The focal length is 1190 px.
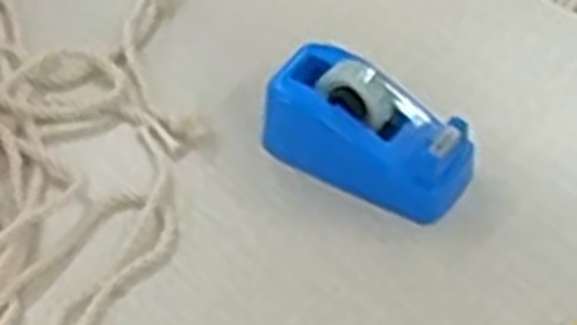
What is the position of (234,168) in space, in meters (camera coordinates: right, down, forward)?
(-0.032, 0.003, 0.702)

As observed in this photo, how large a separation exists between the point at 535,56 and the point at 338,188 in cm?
16.6

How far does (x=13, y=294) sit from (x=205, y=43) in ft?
0.74

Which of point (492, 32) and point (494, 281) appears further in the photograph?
point (492, 32)

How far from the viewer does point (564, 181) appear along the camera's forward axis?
0.70 m

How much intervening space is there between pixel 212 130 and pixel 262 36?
0.307 feet

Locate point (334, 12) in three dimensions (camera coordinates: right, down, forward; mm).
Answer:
(29, -97, 793)

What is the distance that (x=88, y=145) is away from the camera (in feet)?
2.35

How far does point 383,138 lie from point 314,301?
99 millimetres

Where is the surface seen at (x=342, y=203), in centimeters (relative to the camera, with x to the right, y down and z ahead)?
(3.0, 2.3, 68.4)

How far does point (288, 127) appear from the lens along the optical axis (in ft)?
2.25

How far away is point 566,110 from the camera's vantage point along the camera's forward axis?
0.74 meters

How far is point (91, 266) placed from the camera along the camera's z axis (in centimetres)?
64.9

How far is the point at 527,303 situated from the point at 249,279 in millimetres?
147

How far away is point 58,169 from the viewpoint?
695 millimetres

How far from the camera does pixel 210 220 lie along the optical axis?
2.216 ft

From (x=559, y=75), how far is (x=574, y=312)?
0.590ft

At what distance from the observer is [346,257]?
0.66 m

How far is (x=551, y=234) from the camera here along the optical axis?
67.2 centimetres
